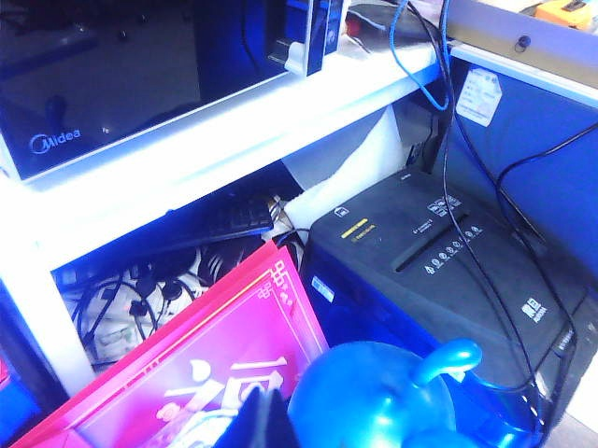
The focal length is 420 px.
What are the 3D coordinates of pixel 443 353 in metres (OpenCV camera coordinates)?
(0.125, 0.118, 0.390)

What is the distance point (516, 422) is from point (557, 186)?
38.7 cm

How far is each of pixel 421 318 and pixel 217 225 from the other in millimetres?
425

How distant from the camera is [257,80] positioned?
0.517 metres

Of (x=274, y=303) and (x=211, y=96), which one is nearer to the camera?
(x=211, y=96)

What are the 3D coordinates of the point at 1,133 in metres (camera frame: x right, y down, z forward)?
(-0.219, -0.065, 0.305)

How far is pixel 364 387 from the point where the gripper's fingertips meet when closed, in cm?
35.1

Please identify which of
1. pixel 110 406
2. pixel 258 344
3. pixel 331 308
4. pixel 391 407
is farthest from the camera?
pixel 331 308

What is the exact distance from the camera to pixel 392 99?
0.751 metres

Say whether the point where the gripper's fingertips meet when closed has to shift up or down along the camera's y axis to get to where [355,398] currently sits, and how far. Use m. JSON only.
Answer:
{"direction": "down", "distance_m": 0.130}

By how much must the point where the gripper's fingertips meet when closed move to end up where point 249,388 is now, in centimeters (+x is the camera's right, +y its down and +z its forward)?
(-7.3, 19.9, 51.9)

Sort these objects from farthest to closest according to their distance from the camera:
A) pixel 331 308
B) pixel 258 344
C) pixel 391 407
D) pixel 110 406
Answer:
1. pixel 331 308
2. pixel 258 344
3. pixel 110 406
4. pixel 391 407

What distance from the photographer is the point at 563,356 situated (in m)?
0.600

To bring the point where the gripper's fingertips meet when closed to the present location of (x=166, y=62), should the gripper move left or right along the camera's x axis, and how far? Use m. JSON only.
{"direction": "left", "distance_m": 0.121}

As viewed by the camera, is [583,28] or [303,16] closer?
[303,16]

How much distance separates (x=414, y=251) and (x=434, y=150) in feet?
0.807

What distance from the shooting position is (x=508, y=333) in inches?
23.78

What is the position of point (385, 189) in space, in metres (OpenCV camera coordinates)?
(0.149, -0.067, 0.807)

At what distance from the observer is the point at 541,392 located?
56.2 cm

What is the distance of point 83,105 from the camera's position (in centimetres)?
34.7

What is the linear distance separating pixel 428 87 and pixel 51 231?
26.19 inches

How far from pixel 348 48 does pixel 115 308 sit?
606 millimetres

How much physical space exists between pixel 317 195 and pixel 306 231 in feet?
0.236

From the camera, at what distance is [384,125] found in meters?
0.779

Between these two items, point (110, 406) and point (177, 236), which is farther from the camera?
point (177, 236)

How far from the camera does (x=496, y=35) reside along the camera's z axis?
71.8cm

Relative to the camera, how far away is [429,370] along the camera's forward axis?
0.401 m
